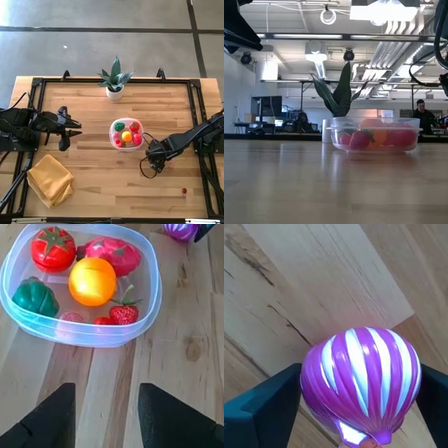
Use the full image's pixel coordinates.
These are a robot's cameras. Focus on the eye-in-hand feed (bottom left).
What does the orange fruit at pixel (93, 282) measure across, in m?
0.051 meters or so.
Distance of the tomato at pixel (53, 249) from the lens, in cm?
Roughly 35.2 centimeters from the viewpoint.
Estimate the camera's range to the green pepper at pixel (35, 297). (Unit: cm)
The depth is 31.6 centimeters.
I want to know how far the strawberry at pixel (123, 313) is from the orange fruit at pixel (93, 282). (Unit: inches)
Around 1.8 inches.
